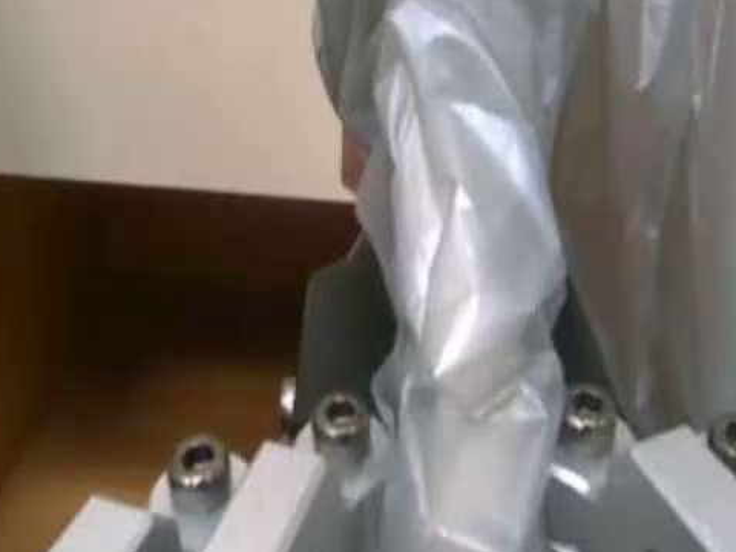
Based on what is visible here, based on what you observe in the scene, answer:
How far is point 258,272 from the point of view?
2.372ft

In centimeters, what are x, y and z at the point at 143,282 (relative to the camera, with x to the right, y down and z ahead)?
(-21.5, 0.4, 71.8)

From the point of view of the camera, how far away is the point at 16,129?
0.359 metres

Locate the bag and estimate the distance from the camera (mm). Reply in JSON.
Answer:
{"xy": [462, 243], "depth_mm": 102}

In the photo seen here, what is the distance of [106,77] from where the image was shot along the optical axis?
0.350 metres

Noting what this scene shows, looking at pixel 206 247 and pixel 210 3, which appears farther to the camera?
pixel 206 247

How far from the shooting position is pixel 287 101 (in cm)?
35.7

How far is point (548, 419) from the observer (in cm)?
9.9

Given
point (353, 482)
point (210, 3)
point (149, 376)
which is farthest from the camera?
point (149, 376)

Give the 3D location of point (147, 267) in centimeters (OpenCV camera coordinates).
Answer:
(-21.1, -0.7, 71.8)

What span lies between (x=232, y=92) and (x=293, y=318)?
0.362 metres

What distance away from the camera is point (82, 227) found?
2.125 feet

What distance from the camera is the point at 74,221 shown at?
627mm

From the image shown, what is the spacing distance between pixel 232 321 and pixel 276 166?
1.115 feet

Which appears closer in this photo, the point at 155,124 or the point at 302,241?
the point at 155,124

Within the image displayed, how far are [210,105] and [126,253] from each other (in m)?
0.389

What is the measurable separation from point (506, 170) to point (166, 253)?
25.32 inches

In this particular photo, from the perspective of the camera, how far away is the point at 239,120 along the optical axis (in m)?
0.360
